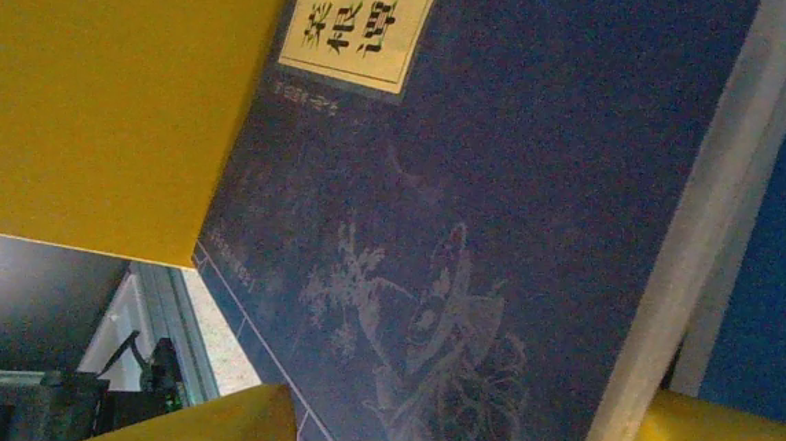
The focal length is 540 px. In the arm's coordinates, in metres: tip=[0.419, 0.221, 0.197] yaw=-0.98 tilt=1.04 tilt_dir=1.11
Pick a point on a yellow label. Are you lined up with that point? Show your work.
Yellow label: at (355, 28)
Spot straight below the gripper: (454, 411)
Gap right in the picture ≈ -0.040 m
Gap up in the picture ≈ 0.110 m
Picture right, in the arm's axes = (cos(yaw), sin(yaw)) = (cos(-0.98), sin(-0.98)) = (0.557, -0.830)
Picture up, in the arm's axes = (-sin(yaw), cos(yaw)) = (0.830, 0.557)
Move = gap right × picture right + gap up × picture up = -0.040 × (0.557, -0.830) + 0.110 × (0.830, 0.557) = (0.069, 0.094) m
Goal = tip + move = (0.419, 0.221) + (0.069, 0.094) = (0.488, 0.315) m
Distance to move = √(0.069² + 0.094²) = 0.117 m
Lined up (within 0.02 m)? 0.117 ≥ 0.02, so no
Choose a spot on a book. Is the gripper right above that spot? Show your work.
Book: at (477, 206)
Spot straight below the gripper: (454, 411)
Gap right in the picture ≈ 0.006 m
Gap up in the picture ≈ 0.037 m
Picture right, in the arm's axes = (cos(yaw), sin(yaw)) = (cos(-0.98), sin(-0.98)) = (0.557, -0.830)
Picture up, in the arm's axes = (-sin(yaw), cos(yaw)) = (0.830, 0.557)
Move = gap right × picture right + gap up × picture up = 0.006 × (0.557, -0.830) + 0.037 × (0.830, 0.557) = (0.034, 0.016) m
Goal = tip + move = (0.419, 0.221) + (0.034, 0.016) = (0.453, 0.237) m
Distance to move = √(0.034² + 0.016²) = 0.038 m
Lined up (within 0.02 m)? 0.038 ≥ 0.02, so no
